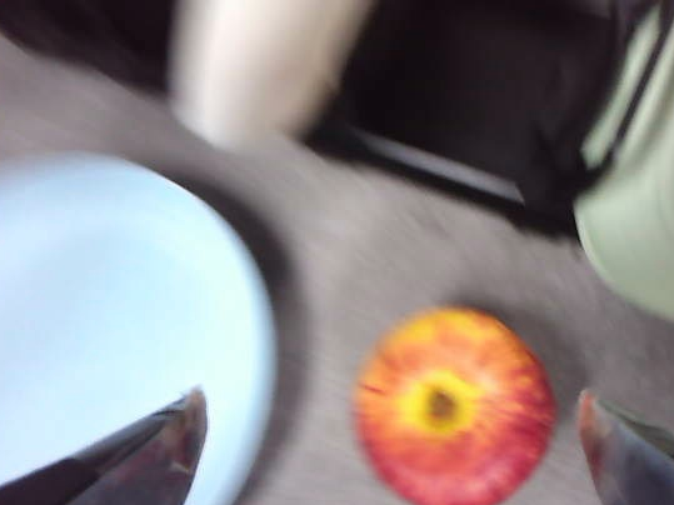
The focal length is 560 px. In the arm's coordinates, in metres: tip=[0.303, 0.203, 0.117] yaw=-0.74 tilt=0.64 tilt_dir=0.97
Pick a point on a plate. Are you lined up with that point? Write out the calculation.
Plate: pixel (128, 299)
Going straight down, the gripper lands at: (409, 418)
Offset right in the picture ≈ -0.141 m
Offset up in the picture ≈ 0.059 m
Picture right, in the arm's axes = (cos(yaw), sin(yaw)) = (cos(-0.74), sin(-0.74)) = (0.738, -0.674)
Picture up, in the arm's axes = (-sin(yaw), cos(yaw)) = (0.674, 0.738)
Move = offset right × picture right + offset up × picture up = -0.141 × (0.738, -0.674) + 0.059 × (0.674, 0.738) = (-0.064, 0.139) m
New position = tip + move = (0.303, 0.203) + (-0.064, 0.139) = (0.239, 0.342) m
Distance to move = √((-0.064)² + 0.139²) = 0.153 m
Lined up (within 0.02 m)? 0.153 ≥ 0.02, so no
